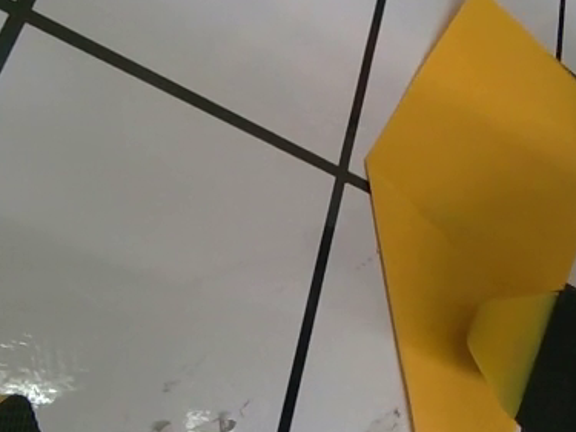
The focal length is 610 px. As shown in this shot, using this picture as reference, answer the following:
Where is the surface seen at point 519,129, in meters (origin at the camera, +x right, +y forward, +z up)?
(0.095, 0.244, 0.035)

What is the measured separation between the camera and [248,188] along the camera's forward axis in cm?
17.4

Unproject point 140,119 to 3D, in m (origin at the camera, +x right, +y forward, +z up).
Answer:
(-0.038, 0.161, 0.025)

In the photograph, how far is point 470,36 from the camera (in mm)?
237

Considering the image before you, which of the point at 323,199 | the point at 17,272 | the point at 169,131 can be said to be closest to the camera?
the point at 17,272

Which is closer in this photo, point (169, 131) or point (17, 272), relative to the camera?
point (17, 272)

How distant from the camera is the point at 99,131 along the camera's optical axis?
0.155 meters

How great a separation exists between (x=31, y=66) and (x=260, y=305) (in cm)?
8.4

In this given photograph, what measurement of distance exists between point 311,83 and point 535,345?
0.102 meters

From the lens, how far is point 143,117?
0.161 m

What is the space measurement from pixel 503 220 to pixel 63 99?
0.161 meters

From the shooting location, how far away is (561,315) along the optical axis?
0.503ft

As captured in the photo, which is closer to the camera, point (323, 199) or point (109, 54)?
point (109, 54)

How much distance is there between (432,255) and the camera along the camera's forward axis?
0.206 meters

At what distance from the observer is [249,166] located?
0.576 feet

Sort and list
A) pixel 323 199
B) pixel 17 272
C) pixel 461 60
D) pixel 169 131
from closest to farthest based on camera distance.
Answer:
pixel 17 272 < pixel 169 131 < pixel 323 199 < pixel 461 60

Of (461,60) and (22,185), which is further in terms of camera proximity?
(461,60)

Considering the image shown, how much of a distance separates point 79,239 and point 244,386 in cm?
5.7

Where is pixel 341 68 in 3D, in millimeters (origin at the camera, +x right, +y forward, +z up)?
(18, 200, 49)

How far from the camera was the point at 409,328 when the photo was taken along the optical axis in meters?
0.195

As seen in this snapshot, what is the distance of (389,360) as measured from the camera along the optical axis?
0.190 metres

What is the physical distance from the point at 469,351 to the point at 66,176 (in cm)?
14.2

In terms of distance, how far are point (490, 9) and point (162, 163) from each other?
16.2 cm
